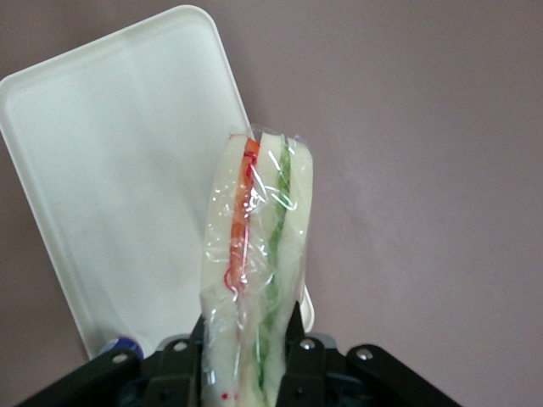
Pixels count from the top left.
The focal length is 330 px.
more distant of the sandwich at (254, 255) / the tray at (119, 169) ... the tray
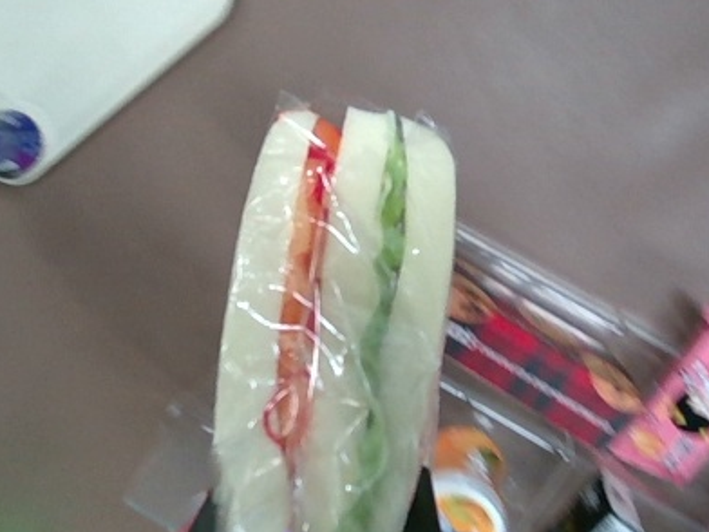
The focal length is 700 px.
more distant of the sandwich at (330, 368) / the point at (384, 189) ... the point at (384, 189)
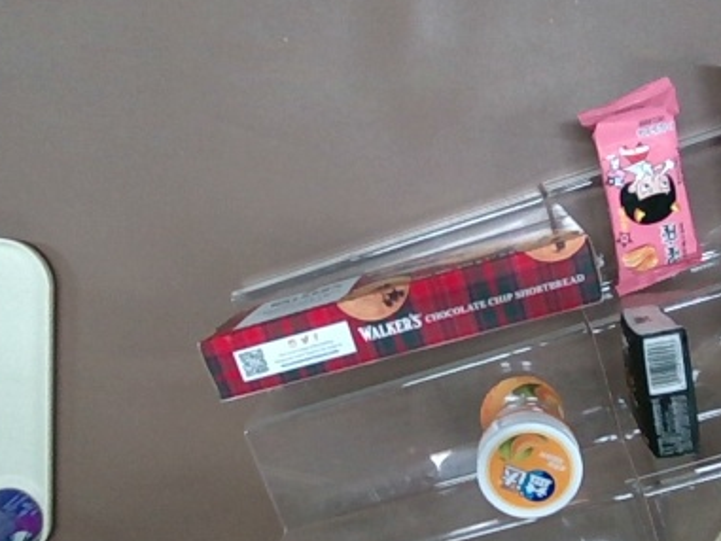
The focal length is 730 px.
more distant of the point at (69, 78) / the point at (438, 280) ... the point at (69, 78)
